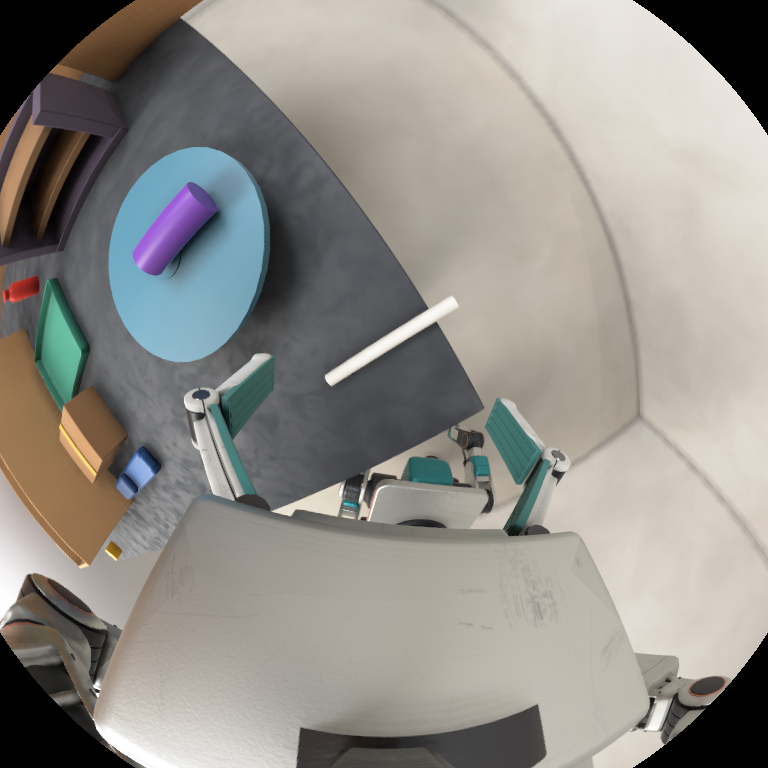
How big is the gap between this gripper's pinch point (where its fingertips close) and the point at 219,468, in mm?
112

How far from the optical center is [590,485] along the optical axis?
1.159 m

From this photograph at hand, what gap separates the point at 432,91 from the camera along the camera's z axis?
60.4 centimetres

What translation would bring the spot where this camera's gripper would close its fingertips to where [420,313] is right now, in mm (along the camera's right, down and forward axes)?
(34, -75, 89)

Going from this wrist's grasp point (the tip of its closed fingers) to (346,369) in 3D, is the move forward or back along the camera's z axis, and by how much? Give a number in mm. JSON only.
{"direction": "forward", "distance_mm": 100}

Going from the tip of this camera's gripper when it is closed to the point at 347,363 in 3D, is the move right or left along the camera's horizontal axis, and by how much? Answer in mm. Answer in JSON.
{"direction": "left", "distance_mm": 38}

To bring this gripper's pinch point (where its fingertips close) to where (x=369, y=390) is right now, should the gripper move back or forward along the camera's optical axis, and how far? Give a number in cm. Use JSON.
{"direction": "forward", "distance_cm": 12.5}

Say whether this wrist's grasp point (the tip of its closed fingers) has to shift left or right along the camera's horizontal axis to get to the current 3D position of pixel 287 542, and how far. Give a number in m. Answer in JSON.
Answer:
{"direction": "left", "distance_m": 0.019}

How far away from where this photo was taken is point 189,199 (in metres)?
0.129

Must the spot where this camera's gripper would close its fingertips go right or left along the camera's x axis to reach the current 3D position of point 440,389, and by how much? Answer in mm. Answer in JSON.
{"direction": "right", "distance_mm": 60}

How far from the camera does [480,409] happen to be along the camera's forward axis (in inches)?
12.09

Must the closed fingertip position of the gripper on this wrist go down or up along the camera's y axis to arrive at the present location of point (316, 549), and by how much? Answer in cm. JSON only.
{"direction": "down", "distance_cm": 2.4}

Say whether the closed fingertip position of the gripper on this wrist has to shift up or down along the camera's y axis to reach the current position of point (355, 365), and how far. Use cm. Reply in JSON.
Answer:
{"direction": "up", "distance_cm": 2.4}

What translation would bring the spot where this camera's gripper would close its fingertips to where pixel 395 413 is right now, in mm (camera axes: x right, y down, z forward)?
(12, 27, 137)

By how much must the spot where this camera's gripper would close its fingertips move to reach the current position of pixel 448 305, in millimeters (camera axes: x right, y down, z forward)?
(58, -79, 72)

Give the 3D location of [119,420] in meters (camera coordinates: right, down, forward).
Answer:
(-0.472, 0.065, 0.328)

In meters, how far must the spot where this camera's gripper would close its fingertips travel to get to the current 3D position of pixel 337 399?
0.141

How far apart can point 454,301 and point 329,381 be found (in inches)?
5.76
